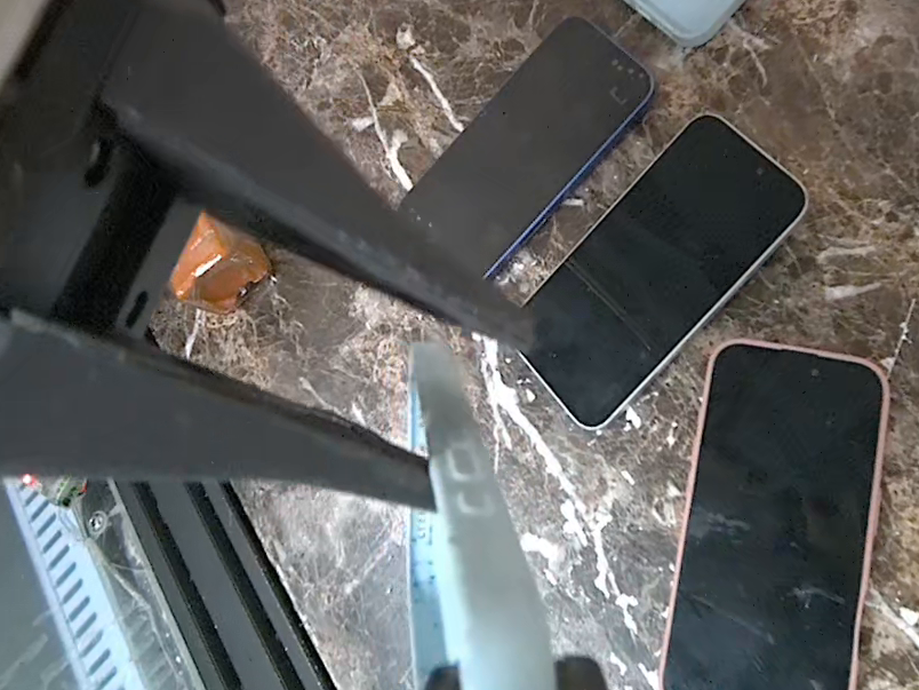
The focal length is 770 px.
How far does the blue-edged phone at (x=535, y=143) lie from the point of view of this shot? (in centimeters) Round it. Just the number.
41
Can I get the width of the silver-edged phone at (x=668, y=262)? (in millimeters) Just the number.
70
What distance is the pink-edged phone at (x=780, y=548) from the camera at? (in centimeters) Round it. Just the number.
32
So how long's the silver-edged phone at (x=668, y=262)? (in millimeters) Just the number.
146
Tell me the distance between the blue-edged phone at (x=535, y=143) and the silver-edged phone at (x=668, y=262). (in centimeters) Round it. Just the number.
10
